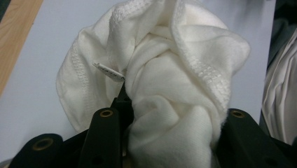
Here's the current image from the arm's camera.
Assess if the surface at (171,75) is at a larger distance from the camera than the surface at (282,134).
No.

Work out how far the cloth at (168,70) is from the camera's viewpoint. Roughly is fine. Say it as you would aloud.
Three inches.

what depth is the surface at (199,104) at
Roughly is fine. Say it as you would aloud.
Three inches.

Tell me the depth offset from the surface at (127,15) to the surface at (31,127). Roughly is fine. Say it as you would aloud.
Eight inches.

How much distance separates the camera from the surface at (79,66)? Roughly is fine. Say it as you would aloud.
Five inches.

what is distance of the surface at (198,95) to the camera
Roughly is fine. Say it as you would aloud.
Three inches.

